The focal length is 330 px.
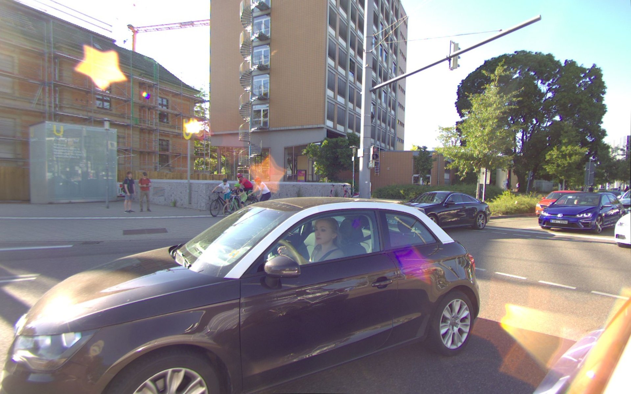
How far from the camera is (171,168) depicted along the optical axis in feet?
110

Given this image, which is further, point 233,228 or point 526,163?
point 526,163

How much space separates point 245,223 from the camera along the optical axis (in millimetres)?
3183

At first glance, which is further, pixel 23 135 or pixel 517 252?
pixel 23 135

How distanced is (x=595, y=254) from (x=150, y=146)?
33212 mm

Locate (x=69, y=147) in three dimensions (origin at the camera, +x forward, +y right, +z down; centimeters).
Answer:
(1766, -1307, -239)

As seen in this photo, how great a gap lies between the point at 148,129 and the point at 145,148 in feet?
8.69

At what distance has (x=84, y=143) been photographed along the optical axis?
1825 centimetres

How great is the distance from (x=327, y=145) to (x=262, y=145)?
1035cm

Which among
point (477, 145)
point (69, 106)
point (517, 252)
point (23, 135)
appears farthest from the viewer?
point (69, 106)

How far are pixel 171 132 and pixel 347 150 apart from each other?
59.1 ft

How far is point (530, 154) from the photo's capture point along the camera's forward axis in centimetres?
4237

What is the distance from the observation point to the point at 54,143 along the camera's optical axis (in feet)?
56.1

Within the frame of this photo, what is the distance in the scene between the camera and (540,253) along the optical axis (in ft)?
24.8

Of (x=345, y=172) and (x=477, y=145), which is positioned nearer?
(x=477, y=145)

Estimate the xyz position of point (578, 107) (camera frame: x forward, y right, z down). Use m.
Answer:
(39.97, 32.79, -10.15)

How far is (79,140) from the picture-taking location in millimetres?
18019

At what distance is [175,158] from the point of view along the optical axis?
3399 centimetres

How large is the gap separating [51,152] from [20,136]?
25.8ft

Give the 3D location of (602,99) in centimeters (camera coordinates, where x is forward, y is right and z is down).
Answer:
(3719, 3322, -1025)

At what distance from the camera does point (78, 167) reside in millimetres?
18031

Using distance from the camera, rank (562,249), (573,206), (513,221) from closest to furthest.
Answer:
(562,249)
(573,206)
(513,221)

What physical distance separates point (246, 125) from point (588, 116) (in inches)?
1605
